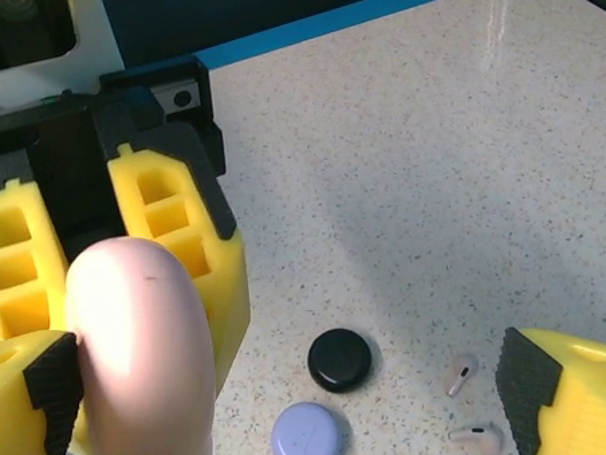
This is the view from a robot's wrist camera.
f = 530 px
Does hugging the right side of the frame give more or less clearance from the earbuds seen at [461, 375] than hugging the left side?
less
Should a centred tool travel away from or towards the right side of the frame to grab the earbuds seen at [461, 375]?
towards
